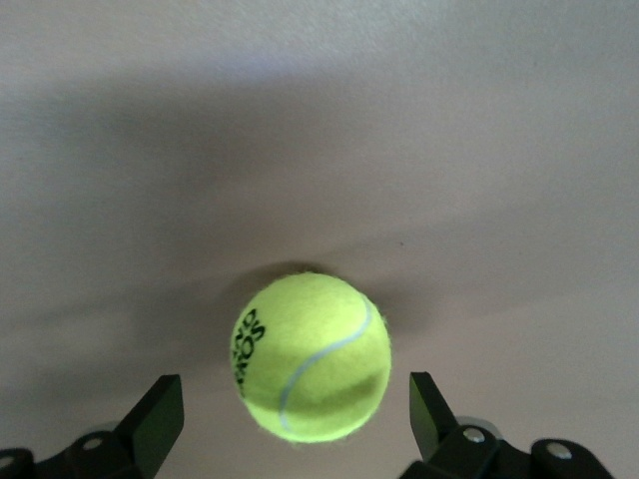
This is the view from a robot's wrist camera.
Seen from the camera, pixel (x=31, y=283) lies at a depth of seventeen centimetres.
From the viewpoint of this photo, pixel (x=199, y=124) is fifteen centimetres away.
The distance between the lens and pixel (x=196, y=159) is fifteen centimetres.
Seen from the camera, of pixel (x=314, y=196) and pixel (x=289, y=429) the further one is pixel (x=314, y=196).
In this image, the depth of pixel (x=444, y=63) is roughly fifteen centimetres.
